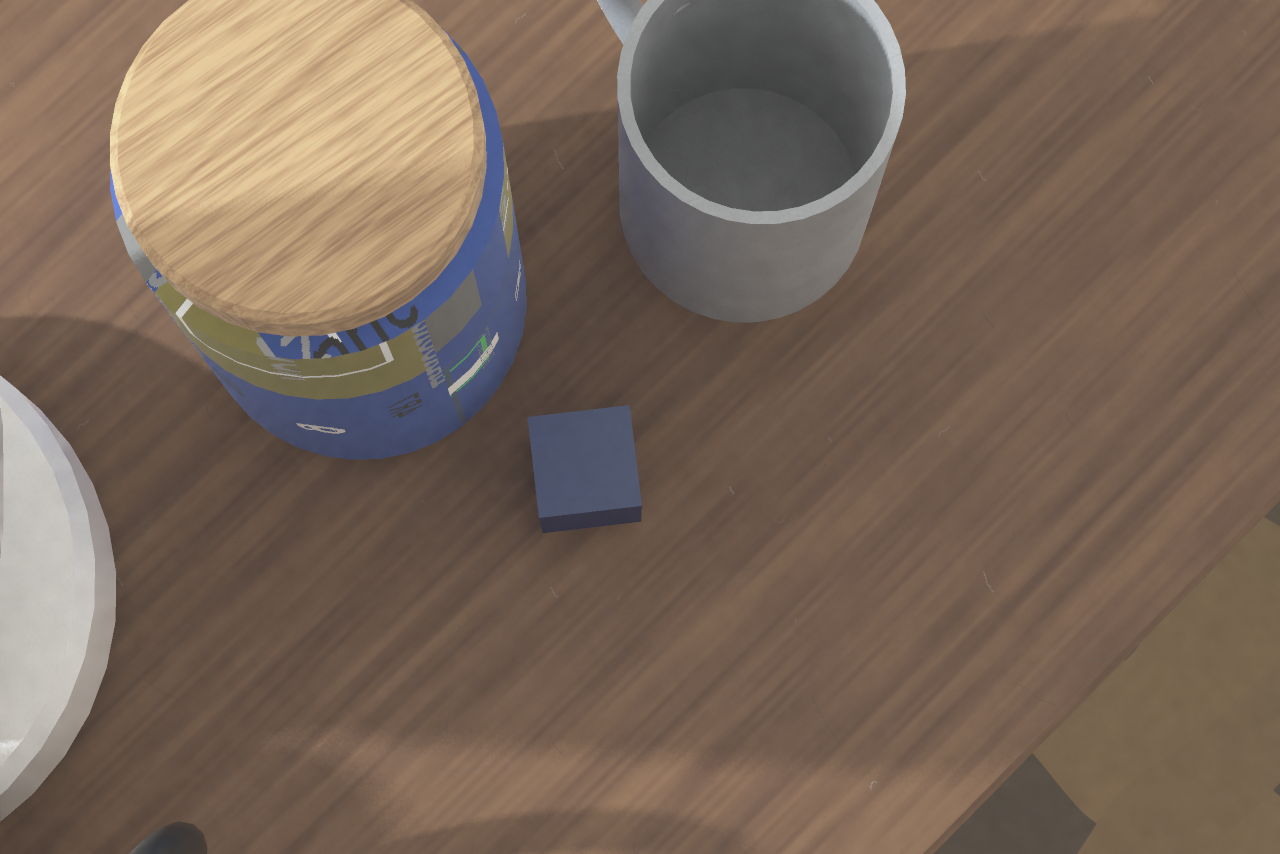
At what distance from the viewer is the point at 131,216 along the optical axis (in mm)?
543

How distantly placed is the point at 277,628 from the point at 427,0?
0.174m

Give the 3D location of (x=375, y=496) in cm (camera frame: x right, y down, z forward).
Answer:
(-6.9, 1.8, 68.1)

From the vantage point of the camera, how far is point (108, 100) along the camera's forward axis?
0.701m

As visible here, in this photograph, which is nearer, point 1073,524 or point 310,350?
point 310,350

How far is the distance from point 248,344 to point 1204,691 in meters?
0.933

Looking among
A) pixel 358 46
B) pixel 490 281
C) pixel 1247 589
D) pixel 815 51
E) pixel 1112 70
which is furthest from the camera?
pixel 1247 589

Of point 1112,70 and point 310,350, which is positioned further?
point 1112,70

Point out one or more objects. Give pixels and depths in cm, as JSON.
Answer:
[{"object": "cube", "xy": [585, 469], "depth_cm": 65.7}]

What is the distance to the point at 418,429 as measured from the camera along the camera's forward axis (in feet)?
2.148

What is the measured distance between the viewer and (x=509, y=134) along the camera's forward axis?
0.700 m

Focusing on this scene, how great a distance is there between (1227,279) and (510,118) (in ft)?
0.640

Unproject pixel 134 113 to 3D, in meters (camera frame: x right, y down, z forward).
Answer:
(-0.105, -0.065, 0.547)

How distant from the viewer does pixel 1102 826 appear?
1.380 meters

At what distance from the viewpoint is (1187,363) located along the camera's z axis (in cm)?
68.9

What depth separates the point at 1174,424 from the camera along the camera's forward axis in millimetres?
686

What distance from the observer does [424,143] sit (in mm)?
546

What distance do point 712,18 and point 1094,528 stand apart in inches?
6.54
